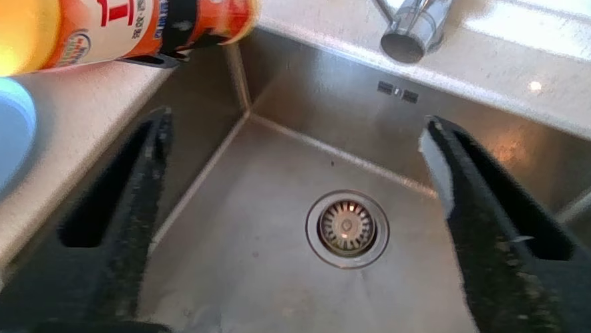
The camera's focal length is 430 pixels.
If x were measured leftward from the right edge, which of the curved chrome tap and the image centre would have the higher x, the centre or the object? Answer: the centre
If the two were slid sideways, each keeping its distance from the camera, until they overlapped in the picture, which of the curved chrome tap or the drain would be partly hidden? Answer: the drain
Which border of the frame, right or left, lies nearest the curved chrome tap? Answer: right
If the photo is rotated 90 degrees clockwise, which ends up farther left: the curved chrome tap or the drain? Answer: the drain
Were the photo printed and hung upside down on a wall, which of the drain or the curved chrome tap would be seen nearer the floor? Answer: the curved chrome tap
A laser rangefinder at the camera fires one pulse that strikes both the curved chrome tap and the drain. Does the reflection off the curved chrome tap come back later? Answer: no
